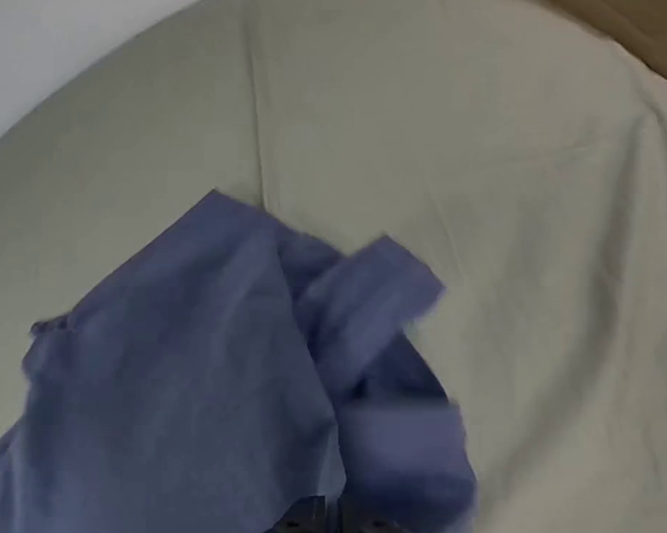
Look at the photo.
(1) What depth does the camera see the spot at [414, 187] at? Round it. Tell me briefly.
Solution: Around 25 cm.
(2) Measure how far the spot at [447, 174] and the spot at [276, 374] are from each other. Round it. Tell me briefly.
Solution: Roughly 16 cm in a straight line.
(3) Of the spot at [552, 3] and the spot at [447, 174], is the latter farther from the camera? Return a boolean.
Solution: false
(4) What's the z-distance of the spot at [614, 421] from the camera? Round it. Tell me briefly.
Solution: About 15 cm.
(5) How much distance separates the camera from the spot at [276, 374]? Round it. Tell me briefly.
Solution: Depth: 19 cm.
